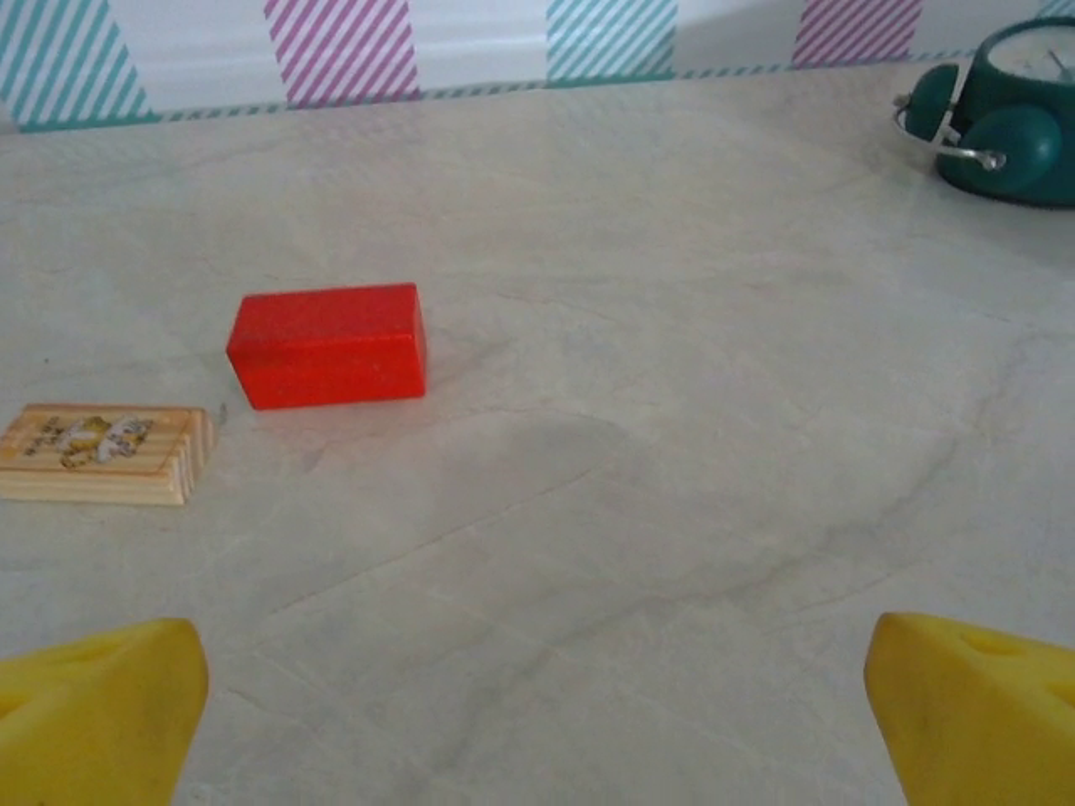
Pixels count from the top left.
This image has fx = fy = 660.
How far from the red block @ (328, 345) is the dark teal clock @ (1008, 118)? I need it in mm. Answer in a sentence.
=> Going straight from the dark teal clock @ (1008, 118) to the red block @ (328, 345) covers 297 mm.
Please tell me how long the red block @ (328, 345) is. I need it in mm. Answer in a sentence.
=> Lengthwise, the red block @ (328, 345) comes in at around 62 mm.
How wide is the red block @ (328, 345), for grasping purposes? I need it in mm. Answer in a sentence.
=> The real width of the red block @ (328, 345) is roughly 38 mm.
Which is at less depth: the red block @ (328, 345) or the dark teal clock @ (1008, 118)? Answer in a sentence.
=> Of the dark teal clock @ (1008, 118) and the red block @ (328, 345), the one nearer the lens is the red block.
